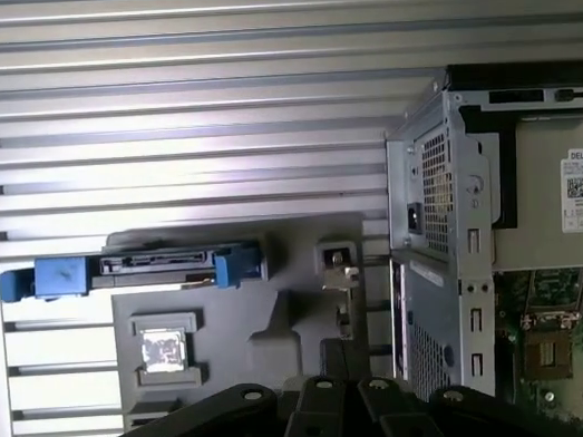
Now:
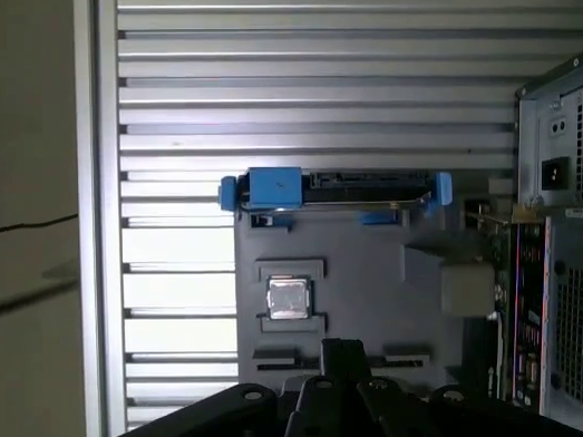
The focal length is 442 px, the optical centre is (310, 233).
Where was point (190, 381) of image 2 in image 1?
[77, 435]
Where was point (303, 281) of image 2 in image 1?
[177, 334]
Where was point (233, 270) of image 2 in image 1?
[112, 323]
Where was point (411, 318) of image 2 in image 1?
hidden
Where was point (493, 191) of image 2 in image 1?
[367, 232]
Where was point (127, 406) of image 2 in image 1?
out of view
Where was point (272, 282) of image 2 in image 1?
[146, 336]
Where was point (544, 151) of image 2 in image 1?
[409, 192]
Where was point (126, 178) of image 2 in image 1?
[4, 238]
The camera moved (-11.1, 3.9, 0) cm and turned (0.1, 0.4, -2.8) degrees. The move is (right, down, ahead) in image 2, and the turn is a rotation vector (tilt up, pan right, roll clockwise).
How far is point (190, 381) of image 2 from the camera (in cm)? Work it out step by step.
Match in image 1: (77, 435)
Lens distortion: small
Without the rotation = (77, 435) rotated by (-0.1, -0.4, 2.8) degrees = (63, 425)
Disparity in x = 63 − 190 = -127 px
Pixels from centre = 63 − 310 = -247 px
Depth = (focal length × move right − pixels from centre × move ahead) / disparity = (442 × (-11.1) − (-247) × 0) / (-127) = (-4906.2 − 0) / (-127) = -4906.2 / (-127) = 38.6 cm
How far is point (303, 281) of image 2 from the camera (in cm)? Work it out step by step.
Match in image 1: (177, 334)
Lens distortion: small
Without the rotation = (177, 334) rotated by (-0.1, -0.4, 2.8) degrees = (169, 328)
Disparity in x = 169 − 303 = -134 px
Pixels from centre = 169 − 310 = -141 px
Depth = (focal length × move right − pixels from centre × move ahead) / disparity = (442 × (-11.1) − (-141) × 0) / (-134) = (-4906.2 − 0) / (-134) = -4906.2 / (-134) = 36.6 cm
